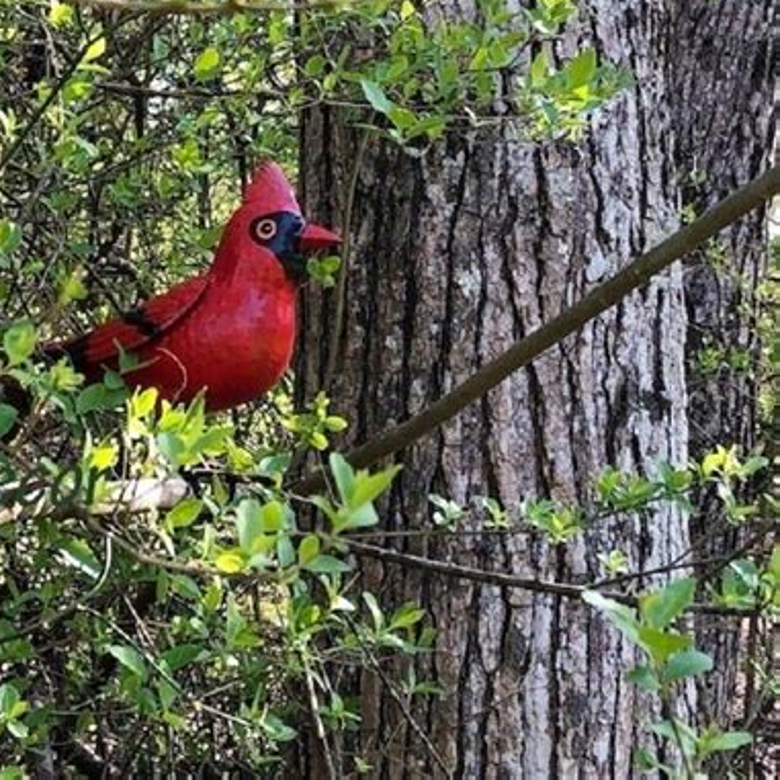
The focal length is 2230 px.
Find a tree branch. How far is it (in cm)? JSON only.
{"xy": [518, 578], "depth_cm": 154.6}
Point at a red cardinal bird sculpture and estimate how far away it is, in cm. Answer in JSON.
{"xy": [218, 310], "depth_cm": 156.9}
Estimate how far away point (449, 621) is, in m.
1.739
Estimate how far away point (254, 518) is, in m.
1.230
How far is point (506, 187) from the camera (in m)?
1.759
